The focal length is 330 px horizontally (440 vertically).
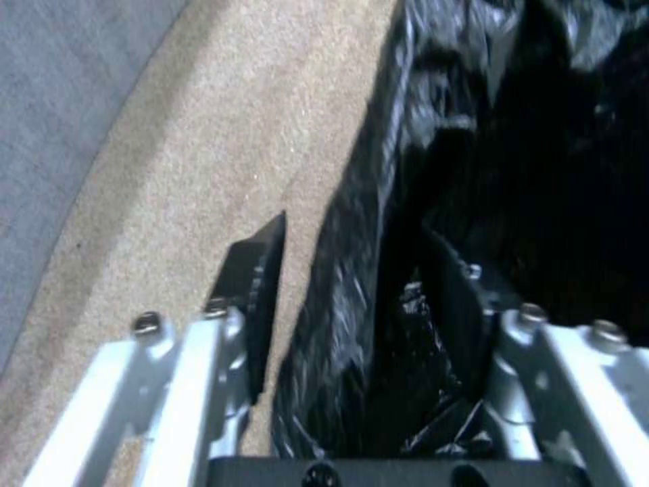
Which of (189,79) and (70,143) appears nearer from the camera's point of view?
(70,143)

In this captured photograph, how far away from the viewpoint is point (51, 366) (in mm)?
331

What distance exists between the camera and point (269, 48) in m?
0.417

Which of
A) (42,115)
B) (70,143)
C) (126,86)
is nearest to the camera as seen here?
(42,115)

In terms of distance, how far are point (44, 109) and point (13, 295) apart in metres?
0.137

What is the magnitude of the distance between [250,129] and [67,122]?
180mm

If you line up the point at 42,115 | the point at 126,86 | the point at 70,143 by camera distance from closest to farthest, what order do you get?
the point at 42,115, the point at 70,143, the point at 126,86

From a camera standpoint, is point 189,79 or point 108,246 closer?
point 108,246

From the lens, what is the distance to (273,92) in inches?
15.88

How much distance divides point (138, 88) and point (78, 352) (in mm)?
235

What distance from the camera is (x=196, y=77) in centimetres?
40.5

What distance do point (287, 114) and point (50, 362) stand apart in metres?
0.319

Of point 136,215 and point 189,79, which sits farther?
point 189,79

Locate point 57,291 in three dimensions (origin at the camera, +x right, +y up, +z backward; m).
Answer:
(-0.283, -0.040, -0.345)

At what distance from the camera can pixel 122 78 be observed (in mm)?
373

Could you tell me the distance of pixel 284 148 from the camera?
38.8cm

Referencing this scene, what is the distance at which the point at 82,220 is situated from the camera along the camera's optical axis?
1.185 feet

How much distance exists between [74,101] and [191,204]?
0.427ft

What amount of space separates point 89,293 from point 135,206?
3.25 inches

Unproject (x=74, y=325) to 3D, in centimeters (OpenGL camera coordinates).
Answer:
(-26.1, -6.5, -34.0)

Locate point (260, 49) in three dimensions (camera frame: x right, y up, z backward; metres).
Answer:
(-0.081, 0.182, -0.416)

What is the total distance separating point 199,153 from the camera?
384mm

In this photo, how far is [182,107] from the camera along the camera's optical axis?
1.299 feet
